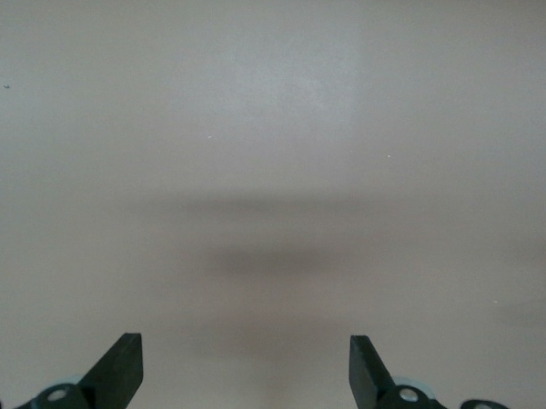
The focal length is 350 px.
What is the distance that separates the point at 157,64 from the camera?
520 millimetres

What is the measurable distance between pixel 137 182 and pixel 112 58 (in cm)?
18.6

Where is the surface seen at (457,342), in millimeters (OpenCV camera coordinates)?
(315, 236, 599)

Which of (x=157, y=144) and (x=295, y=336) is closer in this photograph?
(x=157, y=144)

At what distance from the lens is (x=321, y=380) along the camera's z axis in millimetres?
616

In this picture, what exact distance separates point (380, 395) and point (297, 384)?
22.45 inches

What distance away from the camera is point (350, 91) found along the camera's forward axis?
523 mm

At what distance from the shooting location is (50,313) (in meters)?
0.599

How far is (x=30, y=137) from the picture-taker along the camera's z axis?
54.3 cm

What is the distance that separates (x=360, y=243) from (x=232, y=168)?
23.6 cm

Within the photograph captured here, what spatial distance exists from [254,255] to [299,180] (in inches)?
5.63

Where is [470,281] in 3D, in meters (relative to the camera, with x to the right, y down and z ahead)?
(0.326, 0.127, 0.578)

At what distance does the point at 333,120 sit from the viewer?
20.93 inches

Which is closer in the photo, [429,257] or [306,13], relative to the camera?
[306,13]

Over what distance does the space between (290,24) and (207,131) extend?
0.194 meters

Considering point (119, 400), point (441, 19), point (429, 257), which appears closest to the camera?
point (119, 400)

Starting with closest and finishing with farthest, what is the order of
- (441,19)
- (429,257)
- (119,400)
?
(119,400) → (441,19) → (429,257)

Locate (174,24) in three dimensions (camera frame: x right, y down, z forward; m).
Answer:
(-0.143, -0.261, 0.509)

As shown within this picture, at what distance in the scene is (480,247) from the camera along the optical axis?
567mm

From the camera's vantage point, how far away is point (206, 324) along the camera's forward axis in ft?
1.964

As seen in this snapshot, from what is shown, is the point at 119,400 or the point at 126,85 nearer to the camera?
the point at 119,400

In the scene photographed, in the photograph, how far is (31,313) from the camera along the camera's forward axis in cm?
60.0

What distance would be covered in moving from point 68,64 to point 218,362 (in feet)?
1.762
